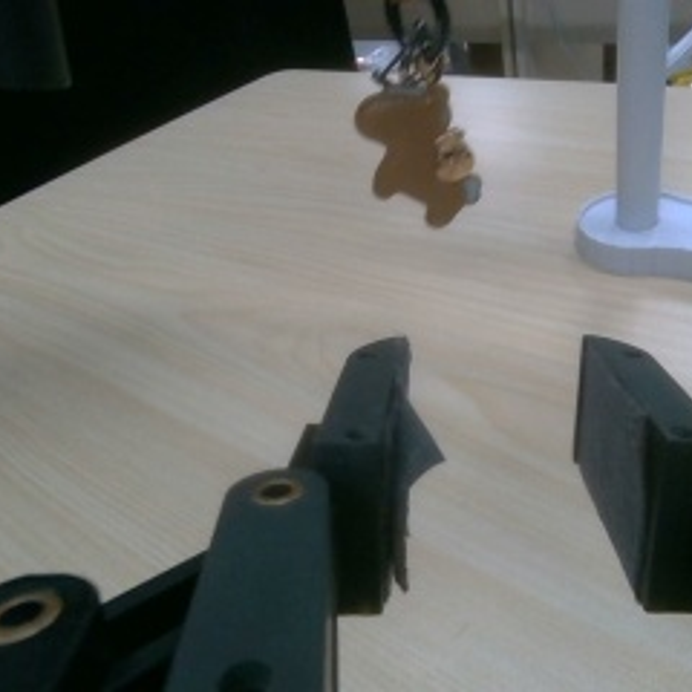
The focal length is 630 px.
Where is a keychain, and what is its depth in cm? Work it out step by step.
Position in the image: (402, 119)
Edge pixels: (359, 123), (447, 107)
Size in the image = sqrt((447 - 359)**2 + (123 - 107)**2) = 89 px
Real size ~ 3.4 cm
Depth = focal length * real size / size in the image = 630 * 3.4 / 89 = 24.1 cm
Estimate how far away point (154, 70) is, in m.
1.019
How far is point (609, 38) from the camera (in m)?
1.670
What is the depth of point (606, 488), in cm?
9.0
